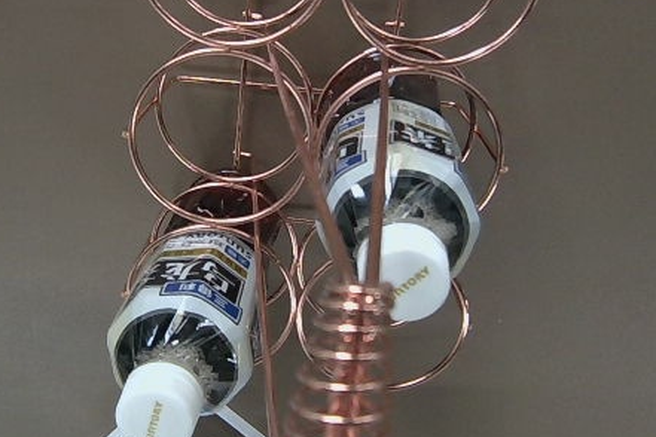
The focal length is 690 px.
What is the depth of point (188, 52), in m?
0.420
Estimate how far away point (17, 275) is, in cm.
49.4
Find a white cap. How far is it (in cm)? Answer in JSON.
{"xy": [158, 409], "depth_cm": 27.9}
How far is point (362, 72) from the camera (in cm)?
40.3
